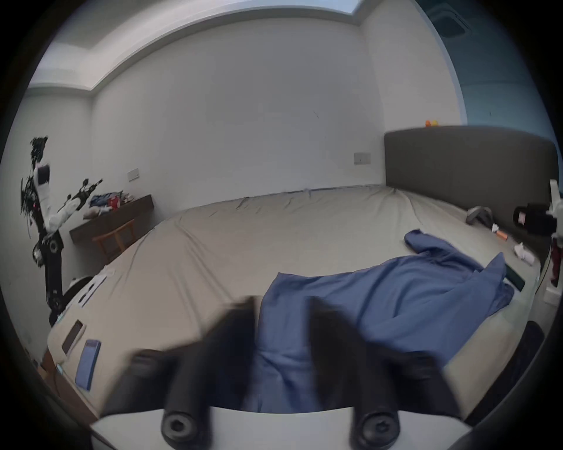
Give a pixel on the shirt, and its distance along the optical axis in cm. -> <396, 304>, 25.9cm
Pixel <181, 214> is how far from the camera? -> Roughly 121.8cm
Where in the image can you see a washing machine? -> I can't find the washing machine in this picture.
